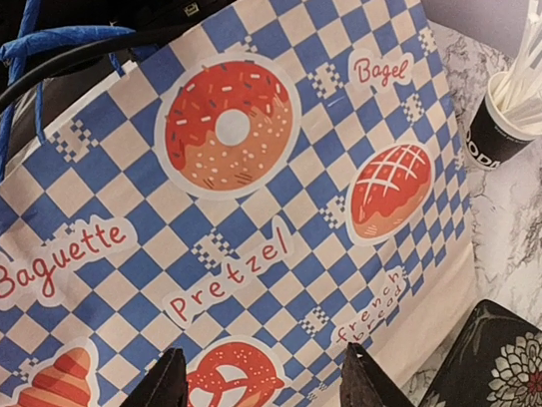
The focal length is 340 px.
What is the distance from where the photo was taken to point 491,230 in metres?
0.361

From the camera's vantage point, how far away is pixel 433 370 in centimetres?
31.1

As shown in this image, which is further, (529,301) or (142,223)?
(529,301)

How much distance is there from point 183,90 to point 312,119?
5.4 cm

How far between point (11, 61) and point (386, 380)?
148mm

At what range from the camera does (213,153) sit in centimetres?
11.9

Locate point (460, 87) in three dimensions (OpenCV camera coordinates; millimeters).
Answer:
(287, -172, 444)

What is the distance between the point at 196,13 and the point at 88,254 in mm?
113

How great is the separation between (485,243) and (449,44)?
33.9 cm

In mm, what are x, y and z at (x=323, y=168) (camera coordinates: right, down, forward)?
(22, -15, 145)

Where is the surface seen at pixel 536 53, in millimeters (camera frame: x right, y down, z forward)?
(259, -142, 242)

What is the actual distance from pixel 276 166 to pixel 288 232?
0.100 feet

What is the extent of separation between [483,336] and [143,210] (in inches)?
14.39

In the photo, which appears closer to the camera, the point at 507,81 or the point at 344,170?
the point at 344,170

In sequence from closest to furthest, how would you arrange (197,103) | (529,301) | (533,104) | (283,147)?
(197,103) → (283,147) → (533,104) → (529,301)

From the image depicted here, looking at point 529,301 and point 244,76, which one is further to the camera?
point 529,301

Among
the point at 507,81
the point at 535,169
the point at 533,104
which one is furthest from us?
the point at 535,169

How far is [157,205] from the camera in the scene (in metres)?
0.115

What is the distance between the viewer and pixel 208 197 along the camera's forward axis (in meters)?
0.124

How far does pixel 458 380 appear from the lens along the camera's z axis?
0.294m

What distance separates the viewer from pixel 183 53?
0.103 metres

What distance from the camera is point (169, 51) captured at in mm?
100

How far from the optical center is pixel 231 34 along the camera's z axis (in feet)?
0.354
